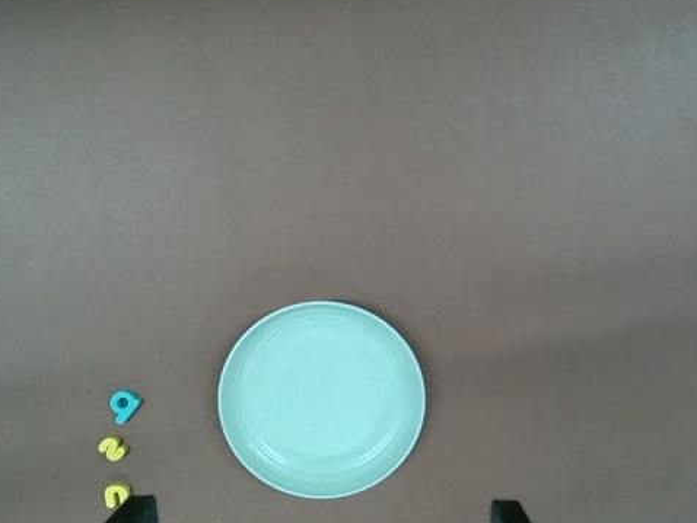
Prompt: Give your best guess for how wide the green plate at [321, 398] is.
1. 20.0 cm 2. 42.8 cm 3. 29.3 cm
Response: 1

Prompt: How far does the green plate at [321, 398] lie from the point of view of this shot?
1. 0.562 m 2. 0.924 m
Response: 1

